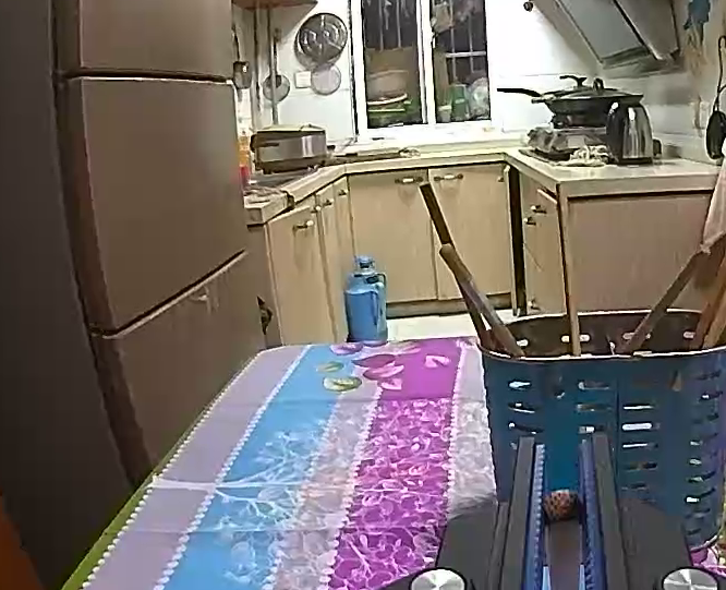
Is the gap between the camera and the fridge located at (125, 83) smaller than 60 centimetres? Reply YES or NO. NO.
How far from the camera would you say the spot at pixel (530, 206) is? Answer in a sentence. Seen from the camera, the spot at pixel (530, 206) lies at a depth of 237.9 centimetres.
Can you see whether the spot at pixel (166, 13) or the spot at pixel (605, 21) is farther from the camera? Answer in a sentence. Of the spot at pixel (166, 13) and the spot at pixel (605, 21), the more remote from the camera is the spot at pixel (605, 21).
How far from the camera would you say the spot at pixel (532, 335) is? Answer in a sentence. The spot at pixel (532, 335) sits 41.5 centimetres from the camera.
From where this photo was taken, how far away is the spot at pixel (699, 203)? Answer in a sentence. The depth of the spot at pixel (699, 203) is 165.2 centimetres.
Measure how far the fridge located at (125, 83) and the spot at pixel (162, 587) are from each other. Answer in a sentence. The distance from the fridge located at (125, 83) to the spot at pixel (162, 587) is 74.5 centimetres.
